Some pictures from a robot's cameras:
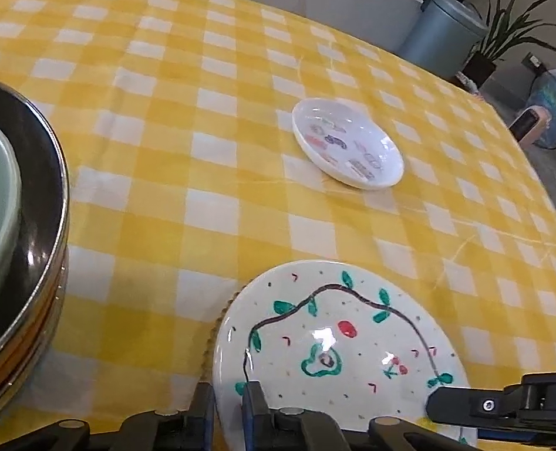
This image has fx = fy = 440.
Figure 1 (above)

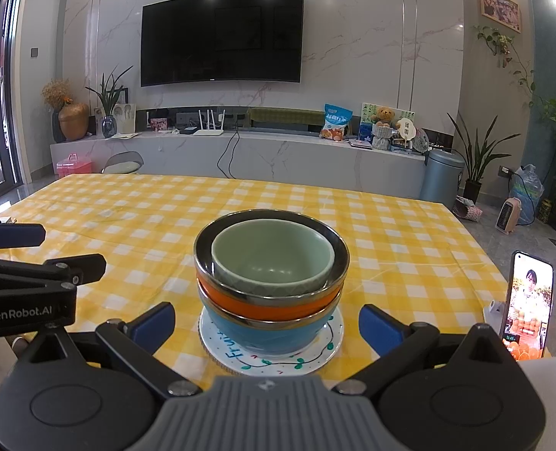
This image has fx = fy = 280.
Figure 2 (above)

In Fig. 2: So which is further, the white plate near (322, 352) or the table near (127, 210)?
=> The table.
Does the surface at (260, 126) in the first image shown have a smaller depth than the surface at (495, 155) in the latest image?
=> Yes.
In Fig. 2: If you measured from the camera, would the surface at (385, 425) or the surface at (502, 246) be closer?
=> The surface at (385, 425).
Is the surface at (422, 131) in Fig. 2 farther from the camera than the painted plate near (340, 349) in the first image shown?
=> Yes.
